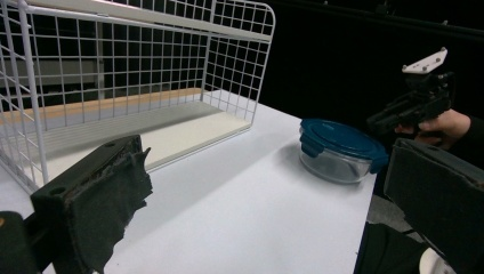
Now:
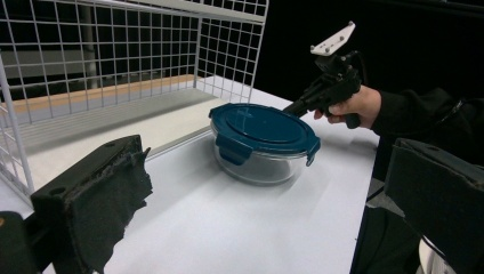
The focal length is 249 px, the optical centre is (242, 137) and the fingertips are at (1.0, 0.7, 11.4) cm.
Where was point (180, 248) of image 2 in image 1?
[185, 254]
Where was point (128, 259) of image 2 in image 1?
[133, 263]
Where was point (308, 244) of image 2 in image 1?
[309, 256]
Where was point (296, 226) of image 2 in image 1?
[297, 238]
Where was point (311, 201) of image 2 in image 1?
[312, 215]
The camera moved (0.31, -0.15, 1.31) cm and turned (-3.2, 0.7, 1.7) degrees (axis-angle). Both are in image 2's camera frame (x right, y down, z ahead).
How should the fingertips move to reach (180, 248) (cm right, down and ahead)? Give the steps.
In image 1: (185, 254)
Lens distortion: small
With the camera's turn undone = (185, 254) rotated by (3.2, -0.7, -1.7) degrees = (186, 239)
Parallax in y = 239 - 248 = -9 px, too small to triangulate
Estimated depth ≈ 22.8 cm
Right of the camera = (x - centre x) · depth / focal length = (180 - 242) · 22.8 / 249 = -5.7 cm
Down from the camera = (y - centre y) · depth / focal length = (248 - 137) · 22.8 / 249 = 10.2 cm
Offset = (right, down, depth) - fingertips = (-5.7, 10.2, 22.8) - (1.0, 0.7, 11.4) = (-6.7, 9.5, 11.4) cm
Between the fingers? no
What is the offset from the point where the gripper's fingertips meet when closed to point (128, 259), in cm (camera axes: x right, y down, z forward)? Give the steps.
In image 1: (133, 263)
Lens distortion: small
With the camera's turn undone = (133, 263) rotated by (3.2, -0.7, -1.7) degrees = (136, 250)
Parallax in y = 250 - 259 = -9 px, too small to triangulate
Estimated depth ≈ 20.9 cm
Right of the camera ≈ -9.7 cm
Down from the camera ≈ 10.4 cm
Offset = (right, down, depth) - fingertips = (-9.7, 10.4, 20.9) - (1.0, 0.7, 11.4) = (-10.7, 9.7, 9.5) cm
Between the fingers? no
